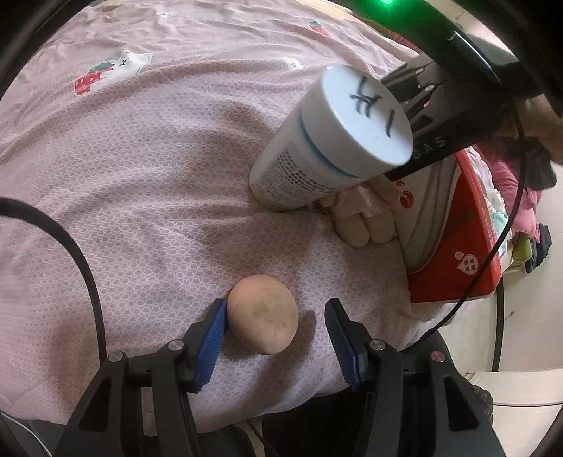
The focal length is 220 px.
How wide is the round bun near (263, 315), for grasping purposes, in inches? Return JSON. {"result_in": 1.4}
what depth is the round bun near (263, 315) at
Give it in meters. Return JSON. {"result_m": 0.099}
